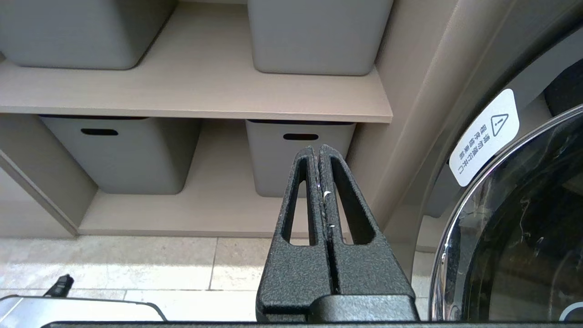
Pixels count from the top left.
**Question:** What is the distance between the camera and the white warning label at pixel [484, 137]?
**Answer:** 260mm

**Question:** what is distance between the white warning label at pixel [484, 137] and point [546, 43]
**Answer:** 82mm

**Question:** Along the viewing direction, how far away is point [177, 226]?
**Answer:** 790mm

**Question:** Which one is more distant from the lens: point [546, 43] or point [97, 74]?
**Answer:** point [97, 74]

